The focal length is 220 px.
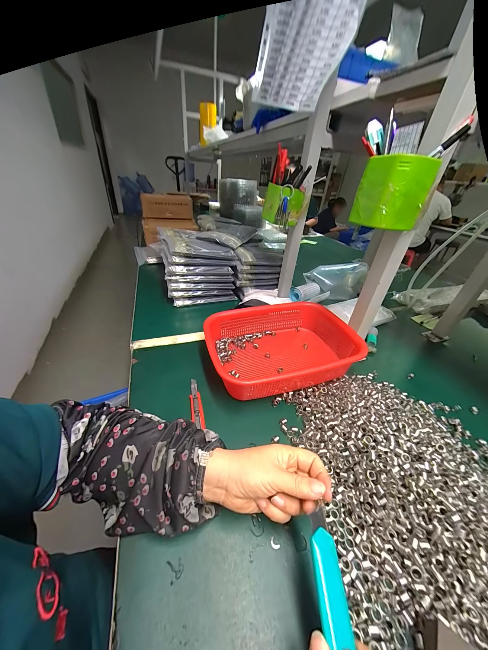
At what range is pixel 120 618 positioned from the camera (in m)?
0.20

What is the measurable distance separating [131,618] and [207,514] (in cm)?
9.1

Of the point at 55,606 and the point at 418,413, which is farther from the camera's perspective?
the point at 418,413

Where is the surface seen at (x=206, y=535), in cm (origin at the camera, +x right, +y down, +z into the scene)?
(-4.1, 22.8, 24.3)

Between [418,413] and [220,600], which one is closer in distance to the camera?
[220,600]

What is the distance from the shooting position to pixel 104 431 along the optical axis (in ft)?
0.86

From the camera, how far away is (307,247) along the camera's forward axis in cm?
151.8

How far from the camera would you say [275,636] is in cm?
19.3

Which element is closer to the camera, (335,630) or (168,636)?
(335,630)

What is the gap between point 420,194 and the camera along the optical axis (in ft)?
0.94

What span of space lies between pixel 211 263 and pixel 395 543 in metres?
0.63

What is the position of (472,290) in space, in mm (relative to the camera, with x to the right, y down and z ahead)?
(550, -84, 539)

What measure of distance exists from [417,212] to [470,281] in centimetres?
38.3

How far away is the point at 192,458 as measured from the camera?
239 mm

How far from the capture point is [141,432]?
0.26 meters

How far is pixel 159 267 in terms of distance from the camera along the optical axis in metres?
0.98

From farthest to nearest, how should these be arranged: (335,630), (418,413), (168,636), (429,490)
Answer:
(418,413), (429,490), (168,636), (335,630)

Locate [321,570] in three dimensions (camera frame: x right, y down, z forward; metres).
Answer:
(0.063, 0.200, 0.182)

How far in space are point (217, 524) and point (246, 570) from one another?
0.154 feet

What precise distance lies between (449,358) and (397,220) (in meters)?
0.48

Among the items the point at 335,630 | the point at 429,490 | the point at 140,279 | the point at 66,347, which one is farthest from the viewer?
the point at 66,347

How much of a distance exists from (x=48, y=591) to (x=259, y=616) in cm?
17.7

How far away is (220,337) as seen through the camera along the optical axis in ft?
1.65
